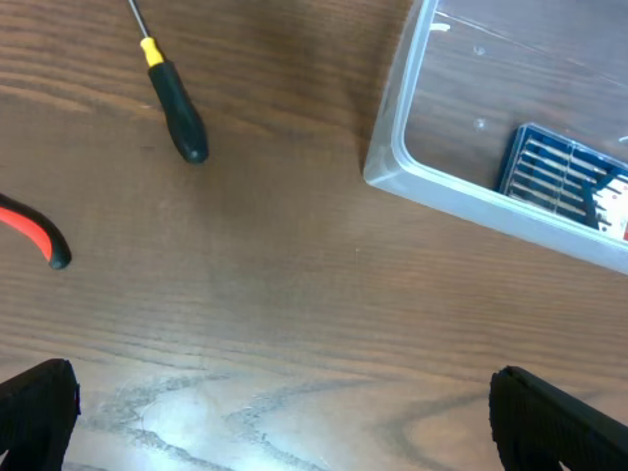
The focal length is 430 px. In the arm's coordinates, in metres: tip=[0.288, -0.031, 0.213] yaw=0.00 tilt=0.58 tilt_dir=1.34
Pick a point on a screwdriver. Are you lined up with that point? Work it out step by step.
Screwdriver: at (185, 123)
Going straight down, the gripper lands at: (239, 313)
Error right in the image ≈ -0.042 m
Error up in the image ≈ 0.137 m
Image right, in the arm's axes = (cos(yaw), sin(yaw)) = (cos(0.00), sin(0.00)) = (1.000, 0.000)
Image up, in the arm's axes = (-sin(yaw), cos(yaw)) = (0.000, 1.000)
Move = error right × image right + error up × image up = -0.042 × (1.000, 0.000) + 0.137 × (0.000, 1.000) = (-0.042, 0.137) m
New position = tip + move = (0.288, -0.031) + (-0.042, 0.137) = (0.246, 0.106) m
Length of the move = √((-0.042)² + 0.137²) = 0.143 m
Lined up (within 0.02 m)? 0.143 ≥ 0.02, so no
